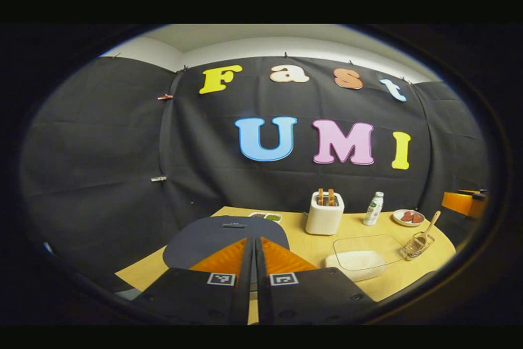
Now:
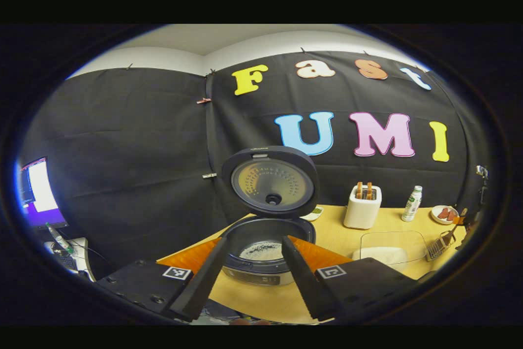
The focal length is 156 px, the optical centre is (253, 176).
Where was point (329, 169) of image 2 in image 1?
[286, 175]
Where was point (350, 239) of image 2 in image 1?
[316, 246]
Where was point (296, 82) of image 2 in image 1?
[266, 86]
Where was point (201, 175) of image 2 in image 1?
[150, 178]
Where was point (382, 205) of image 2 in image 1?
[344, 211]
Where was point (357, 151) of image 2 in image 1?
[316, 158]
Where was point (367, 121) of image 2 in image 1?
[330, 128]
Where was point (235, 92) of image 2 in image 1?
[200, 90]
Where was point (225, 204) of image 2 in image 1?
[175, 210]
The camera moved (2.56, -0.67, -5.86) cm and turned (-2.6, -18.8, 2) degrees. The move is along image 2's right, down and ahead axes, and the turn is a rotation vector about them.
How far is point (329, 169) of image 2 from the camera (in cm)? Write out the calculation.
Match in image 1: (286, 175)
Lens distortion: too large to triangulate
Depth ≈ 80.3 cm
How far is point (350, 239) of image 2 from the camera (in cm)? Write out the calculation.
Match in image 1: (316, 246)
Lens distortion: too large to triangulate
Depth ≈ 46.3 cm
